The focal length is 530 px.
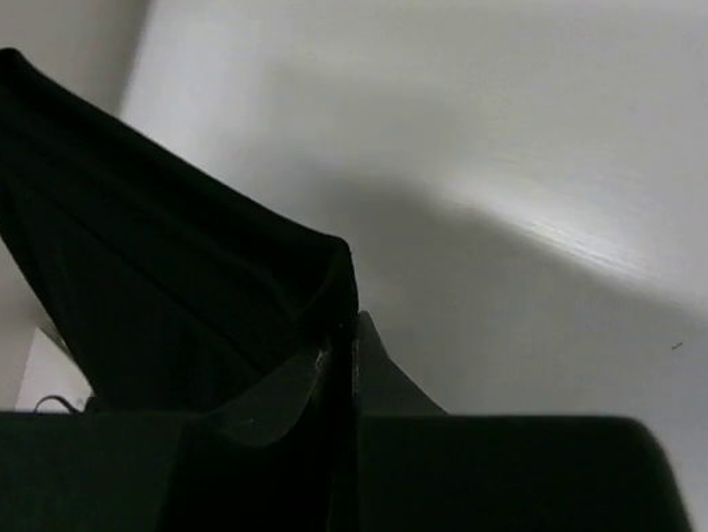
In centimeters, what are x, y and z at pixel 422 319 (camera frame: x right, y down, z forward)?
(5.9, 4.5, 45.0)

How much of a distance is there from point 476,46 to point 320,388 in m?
0.413

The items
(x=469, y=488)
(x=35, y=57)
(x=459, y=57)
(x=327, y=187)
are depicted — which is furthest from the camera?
(x=35, y=57)

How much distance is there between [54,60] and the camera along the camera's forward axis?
73.9 centimetres

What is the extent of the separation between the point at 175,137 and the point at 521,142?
1.488 ft

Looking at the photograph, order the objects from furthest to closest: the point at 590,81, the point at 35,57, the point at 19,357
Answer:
the point at 19,357 > the point at 35,57 > the point at 590,81

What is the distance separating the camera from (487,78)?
1.400 feet

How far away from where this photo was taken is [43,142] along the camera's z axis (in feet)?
0.780

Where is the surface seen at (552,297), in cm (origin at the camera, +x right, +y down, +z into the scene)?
(14.7, 2.3, 38.7)

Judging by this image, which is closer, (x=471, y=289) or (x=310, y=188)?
(x=471, y=289)

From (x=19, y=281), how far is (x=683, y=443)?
0.871 m

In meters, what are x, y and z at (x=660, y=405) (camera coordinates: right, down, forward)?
(0.201, 0.092, 0.341)

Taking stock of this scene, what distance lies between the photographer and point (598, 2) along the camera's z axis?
0.378 meters

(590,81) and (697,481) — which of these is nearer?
(697,481)

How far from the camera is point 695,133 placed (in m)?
0.337

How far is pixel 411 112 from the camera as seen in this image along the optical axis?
468 mm

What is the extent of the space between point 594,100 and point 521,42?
7.9cm

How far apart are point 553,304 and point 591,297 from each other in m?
0.027

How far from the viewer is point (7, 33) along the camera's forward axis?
2.256 ft

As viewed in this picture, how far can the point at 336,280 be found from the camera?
0.465 feet

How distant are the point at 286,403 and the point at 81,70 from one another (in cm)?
84.2

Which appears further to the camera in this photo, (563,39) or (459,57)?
(459,57)

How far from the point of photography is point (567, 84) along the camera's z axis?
0.388 m
